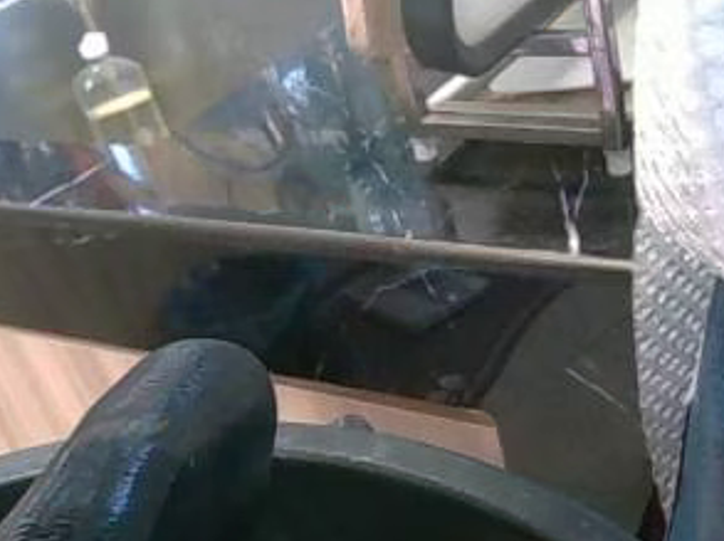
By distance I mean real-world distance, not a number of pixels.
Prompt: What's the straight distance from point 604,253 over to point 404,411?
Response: approximately 144 millimeters

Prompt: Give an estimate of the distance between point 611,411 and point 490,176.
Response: approximately 123 millimeters

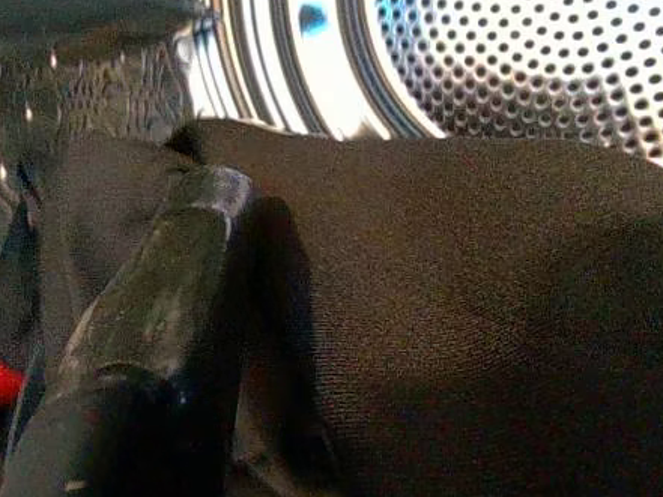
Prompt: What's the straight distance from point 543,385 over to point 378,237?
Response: approximately 31 millimeters

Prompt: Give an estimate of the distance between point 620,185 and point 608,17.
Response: approximately 417 millimeters

